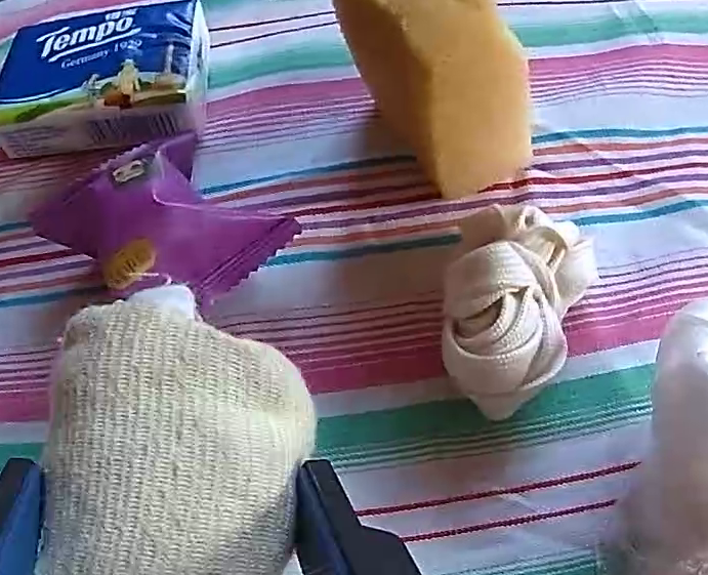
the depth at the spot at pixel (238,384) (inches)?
About 4.5in from the camera.
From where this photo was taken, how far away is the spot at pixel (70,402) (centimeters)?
Its depth is about 10.8cm.
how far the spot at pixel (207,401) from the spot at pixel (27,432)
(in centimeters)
About 7.8cm, straight-line.
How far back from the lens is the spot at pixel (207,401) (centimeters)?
Around 11.0cm.
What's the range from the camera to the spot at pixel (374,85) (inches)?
I'd estimate 7.0in.
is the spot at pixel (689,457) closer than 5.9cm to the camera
no
